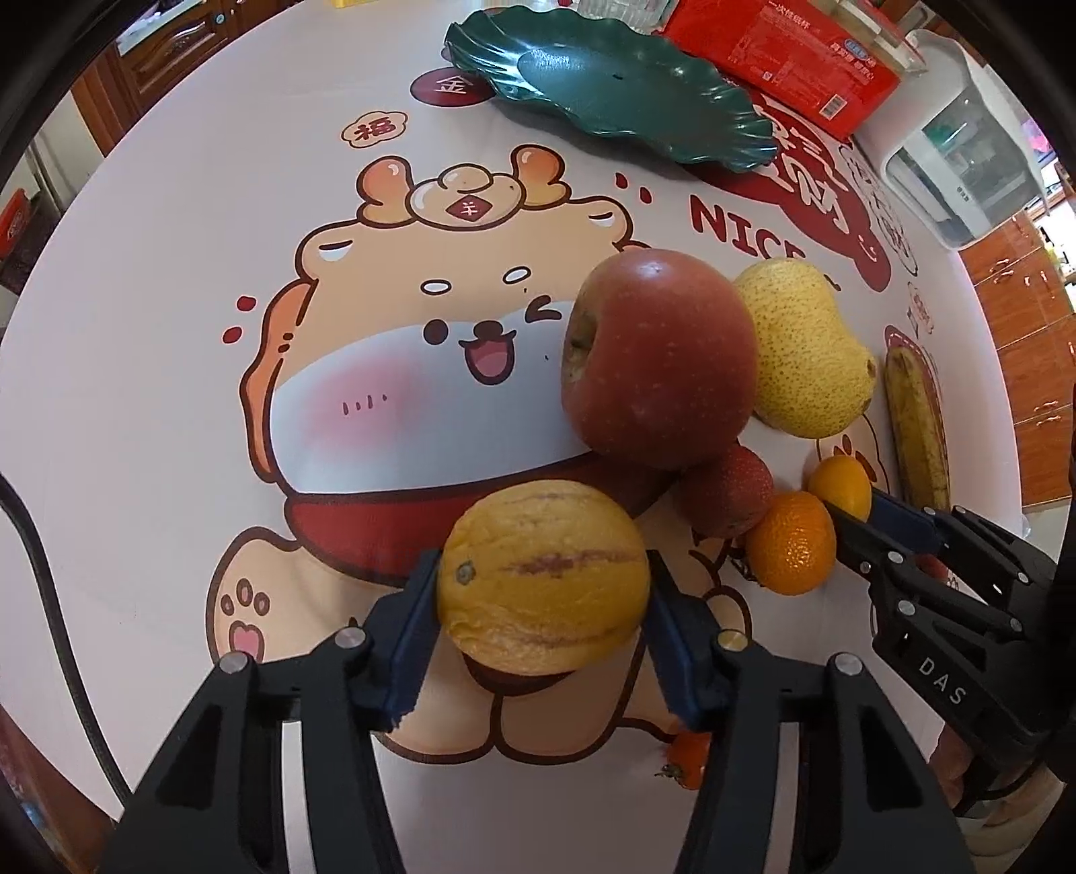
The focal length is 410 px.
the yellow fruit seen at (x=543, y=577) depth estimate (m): 0.080
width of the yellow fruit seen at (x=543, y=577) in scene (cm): 4.9
